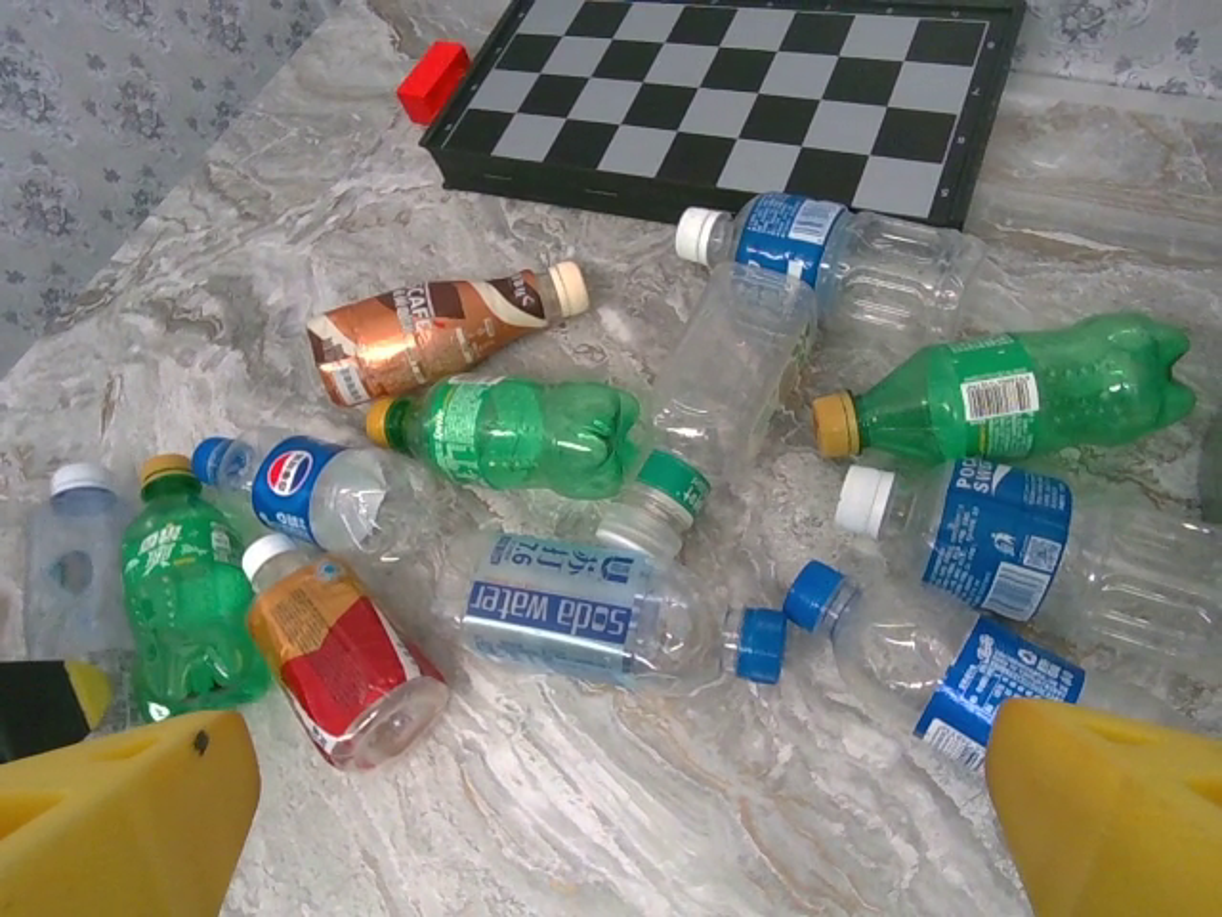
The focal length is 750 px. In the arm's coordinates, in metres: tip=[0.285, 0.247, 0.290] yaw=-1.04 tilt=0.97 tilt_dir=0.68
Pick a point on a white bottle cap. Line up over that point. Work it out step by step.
White bottle cap: pixel (867, 486)
Going straight down, the gripper lands at: (758, 838)
Error right in the picture ≈ 0.067 m
Error up in the picture ≈ 0.137 m
Picture right, in the arm's axes = (cos(yaw), sin(yaw)) = (cos(-1.04), sin(-1.04)) = (0.506, -0.862)
Picture up, in the arm's axes = (-sin(yaw), cos(yaw)) = (0.862, 0.506)
Move = error right × picture right + error up × picture up = 0.067 × (0.506, -0.862) + 0.137 × (0.862, 0.506) = (0.152, 0.012) m
Target = tip + move = (0.285, 0.247) + (0.152, 0.012) = (0.437, 0.259) m
Length of the move = √(0.152² + 0.012²) = 0.152 m
Lined up to begin with (within 0.02 m)? 0.152 ≥ 0.02, so no
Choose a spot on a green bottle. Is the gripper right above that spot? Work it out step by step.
Green bottle: pixel (1089, 383)
Going straight down, the gripper lands at: (758, 838)
Error right in the picture ≈ 0.166 m
Error up in the picture ≈ 0.169 m
Picture right, in the arm's axes = (cos(yaw), sin(yaw)) = (cos(-1.04), sin(-1.04)) = (0.506, -0.862)
Picture up, in the arm's axes = (-sin(yaw), cos(yaw)) = (0.862, 0.506)
Move = error right × picture right + error up × picture up = 0.166 × (0.506, -0.862) + 0.169 × (0.862, 0.506) = (0.230, -0.058) m
Target = tip + move = (0.285, 0.247) + (0.230, -0.058) = (0.515, 0.189) m
Length of the move = √(0.230² + (-0.058)²) = 0.237 m
Lined up (within 0.02 m)? 0.237 ≥ 0.02, so no
